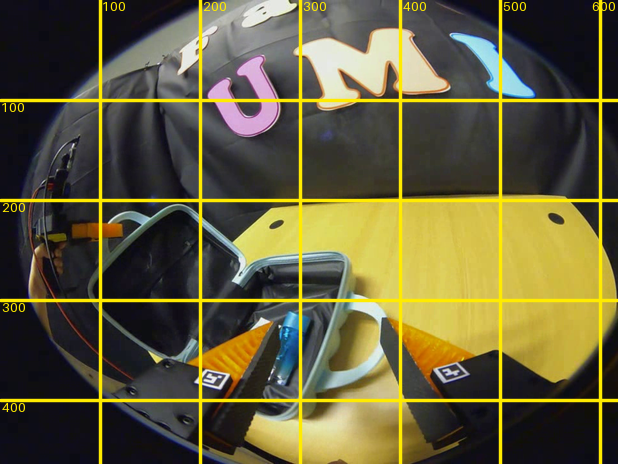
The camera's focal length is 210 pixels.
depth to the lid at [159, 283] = 299 mm
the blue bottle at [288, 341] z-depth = 286 mm
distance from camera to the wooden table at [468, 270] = 297 mm
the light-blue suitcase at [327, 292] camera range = 358 mm
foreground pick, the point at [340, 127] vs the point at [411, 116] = The point at [411, 116]
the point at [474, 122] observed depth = 344 mm
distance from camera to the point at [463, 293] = 265 mm
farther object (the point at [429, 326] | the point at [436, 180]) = The point at [436, 180]
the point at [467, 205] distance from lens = 456 mm
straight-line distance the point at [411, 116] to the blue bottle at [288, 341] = 643 mm
